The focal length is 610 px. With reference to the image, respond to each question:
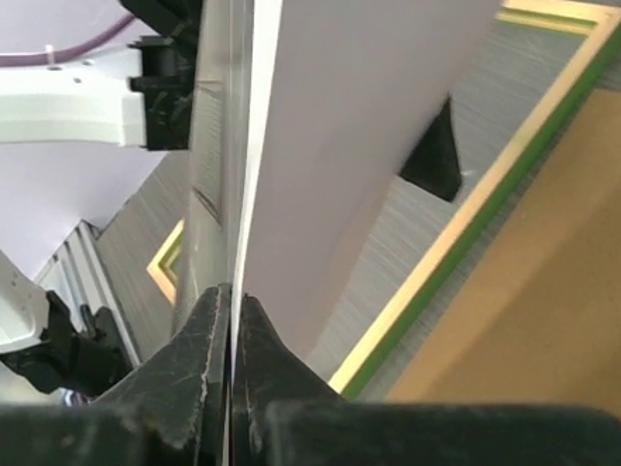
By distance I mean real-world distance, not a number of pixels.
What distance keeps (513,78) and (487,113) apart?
37 millimetres

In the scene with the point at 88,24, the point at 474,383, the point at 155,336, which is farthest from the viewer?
the point at 88,24

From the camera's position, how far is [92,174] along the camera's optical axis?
90.9 centimetres

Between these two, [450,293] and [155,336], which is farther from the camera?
[155,336]

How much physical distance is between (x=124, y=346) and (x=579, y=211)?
512 mm

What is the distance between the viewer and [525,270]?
46.2cm

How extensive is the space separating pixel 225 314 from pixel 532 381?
0.355 meters

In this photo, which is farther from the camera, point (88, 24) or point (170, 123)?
point (88, 24)

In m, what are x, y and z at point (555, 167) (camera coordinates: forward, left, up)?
(0.485, -0.184, 0.050)

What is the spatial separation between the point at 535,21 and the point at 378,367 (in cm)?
33.0

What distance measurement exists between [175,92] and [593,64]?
323 millimetres

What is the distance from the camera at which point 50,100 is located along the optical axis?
15.38 inches

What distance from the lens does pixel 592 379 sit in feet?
1.328

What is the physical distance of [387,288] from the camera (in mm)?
530

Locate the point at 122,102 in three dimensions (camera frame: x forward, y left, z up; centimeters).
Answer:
(39.4, 12.6, 8.7)

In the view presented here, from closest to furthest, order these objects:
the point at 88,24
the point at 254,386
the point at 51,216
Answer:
the point at 254,386 < the point at 88,24 < the point at 51,216

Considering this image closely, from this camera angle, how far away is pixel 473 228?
0.495m

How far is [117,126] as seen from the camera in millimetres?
407

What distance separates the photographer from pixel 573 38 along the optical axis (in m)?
0.525

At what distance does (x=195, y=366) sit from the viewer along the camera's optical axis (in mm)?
93

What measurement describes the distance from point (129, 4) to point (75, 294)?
581mm

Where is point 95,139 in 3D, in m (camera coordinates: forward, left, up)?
(0.412, 0.151, 0.066)

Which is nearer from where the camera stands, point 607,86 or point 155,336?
point 607,86
